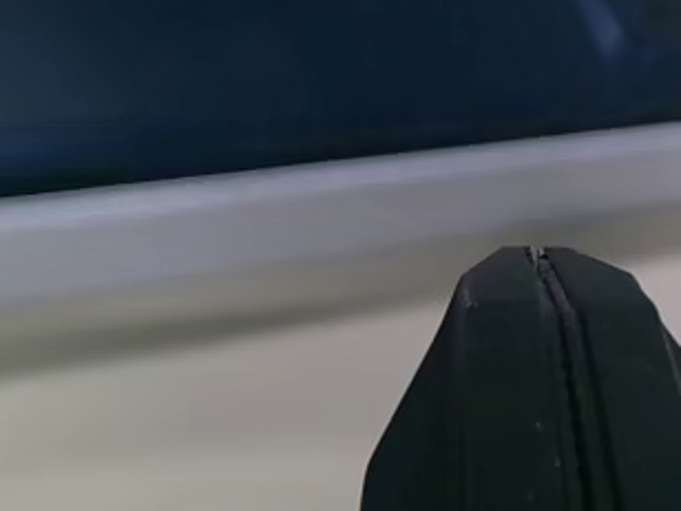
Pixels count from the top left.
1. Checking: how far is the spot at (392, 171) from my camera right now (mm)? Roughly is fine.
115 mm
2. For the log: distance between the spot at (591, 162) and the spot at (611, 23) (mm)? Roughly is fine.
24 mm
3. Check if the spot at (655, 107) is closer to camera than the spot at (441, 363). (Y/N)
N
